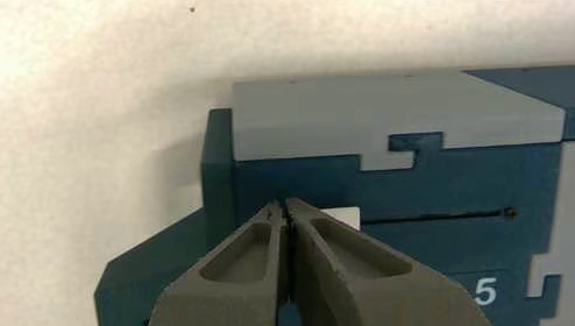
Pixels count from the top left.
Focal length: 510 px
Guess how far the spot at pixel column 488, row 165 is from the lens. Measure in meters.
Roughly 0.159 meters
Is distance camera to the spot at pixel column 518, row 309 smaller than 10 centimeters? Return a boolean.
False
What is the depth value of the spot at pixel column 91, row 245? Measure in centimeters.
Roughly 24.7 centimeters
